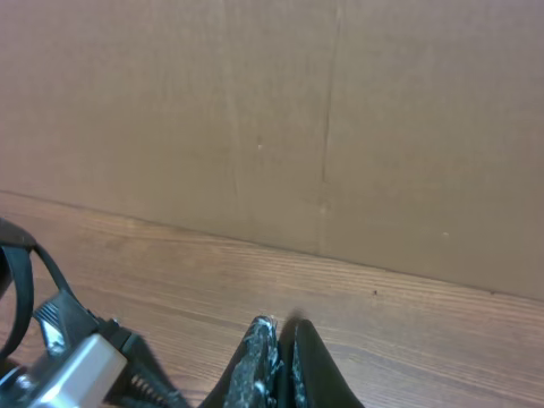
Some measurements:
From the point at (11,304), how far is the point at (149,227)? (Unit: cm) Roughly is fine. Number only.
25
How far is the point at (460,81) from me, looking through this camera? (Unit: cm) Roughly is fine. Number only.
39
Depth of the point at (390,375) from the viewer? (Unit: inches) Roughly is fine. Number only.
20
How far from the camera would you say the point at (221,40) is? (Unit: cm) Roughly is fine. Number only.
45
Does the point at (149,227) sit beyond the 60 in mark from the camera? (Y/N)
N.
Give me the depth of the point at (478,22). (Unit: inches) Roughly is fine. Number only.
14
